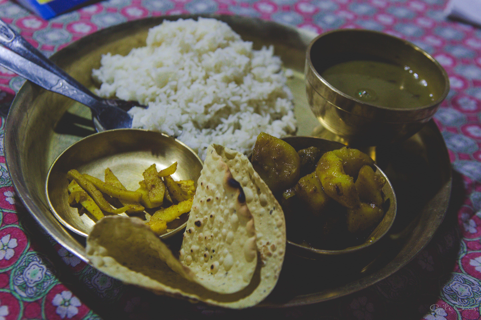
**Question:** Could you estimate how far the white steamed rice at (202, 85) is from the camera? No need to be exact.
**Answer:** 12 inches

**Question:** Report the depth value at the round brass bowl at (123, 165). No need to be exact.
**Answer:** 11 inches

**Question:** Let me know how far beyond the turmeric-coated potato at (275, 162) the point at (79, 118) sits along the viewing direction. No need to be exact.
**Answer:** 3 inches

